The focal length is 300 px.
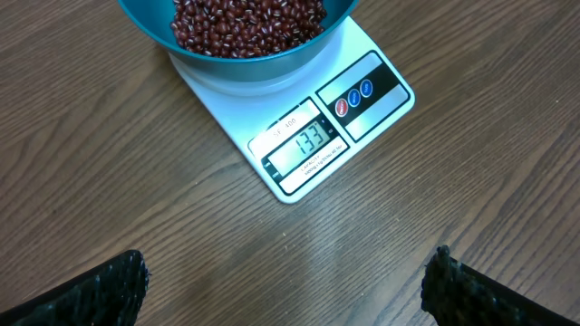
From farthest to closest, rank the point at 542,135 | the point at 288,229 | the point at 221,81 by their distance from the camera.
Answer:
1. the point at 542,135
2. the point at 288,229
3. the point at 221,81

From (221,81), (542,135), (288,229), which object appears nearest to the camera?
(221,81)

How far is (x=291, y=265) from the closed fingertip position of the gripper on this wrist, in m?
0.157

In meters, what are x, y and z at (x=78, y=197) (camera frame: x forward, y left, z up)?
(0.250, 0.183, -0.029)

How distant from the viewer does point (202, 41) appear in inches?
8.84

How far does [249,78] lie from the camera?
211mm

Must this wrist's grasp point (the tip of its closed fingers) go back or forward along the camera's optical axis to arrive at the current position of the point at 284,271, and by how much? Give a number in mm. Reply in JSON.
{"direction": "forward", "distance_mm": 148}

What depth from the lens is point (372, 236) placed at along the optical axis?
25.0 cm

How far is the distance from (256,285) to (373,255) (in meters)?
0.100

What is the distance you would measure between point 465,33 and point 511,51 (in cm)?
4.8

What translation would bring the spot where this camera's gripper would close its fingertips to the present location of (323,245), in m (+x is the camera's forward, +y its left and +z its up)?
(0.153, -0.027, -0.035)

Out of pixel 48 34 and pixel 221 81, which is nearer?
pixel 221 81

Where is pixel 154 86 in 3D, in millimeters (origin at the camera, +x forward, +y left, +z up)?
(272, 127, 72)

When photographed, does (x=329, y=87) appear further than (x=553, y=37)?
No

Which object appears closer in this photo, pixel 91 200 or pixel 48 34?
pixel 91 200

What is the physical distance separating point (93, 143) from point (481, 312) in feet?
0.975

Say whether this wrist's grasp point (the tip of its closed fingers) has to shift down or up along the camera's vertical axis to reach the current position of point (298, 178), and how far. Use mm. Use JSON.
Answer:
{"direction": "up", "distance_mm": 21}

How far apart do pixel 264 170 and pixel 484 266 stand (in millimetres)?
204

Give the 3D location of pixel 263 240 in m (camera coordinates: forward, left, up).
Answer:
(0.247, 0.024, -0.064)

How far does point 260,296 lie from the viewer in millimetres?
239

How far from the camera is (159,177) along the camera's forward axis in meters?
0.256

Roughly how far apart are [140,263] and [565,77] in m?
0.385

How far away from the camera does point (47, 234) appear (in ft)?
0.800

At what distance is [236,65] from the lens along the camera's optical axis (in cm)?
17.4

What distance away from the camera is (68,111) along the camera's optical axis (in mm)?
266

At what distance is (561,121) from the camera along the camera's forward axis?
275 millimetres

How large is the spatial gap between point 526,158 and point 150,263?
34.4 centimetres
